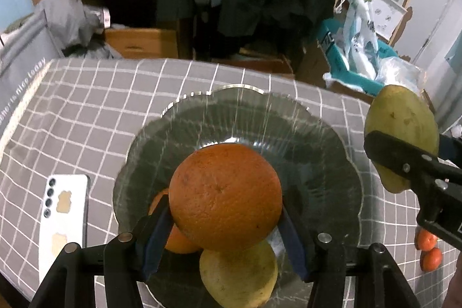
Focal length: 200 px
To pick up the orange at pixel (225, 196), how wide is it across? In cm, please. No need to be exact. About 6 cm across.
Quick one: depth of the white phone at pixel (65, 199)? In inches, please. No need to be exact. About 7 in.
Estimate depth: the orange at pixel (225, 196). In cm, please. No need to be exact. It's 9 cm away.
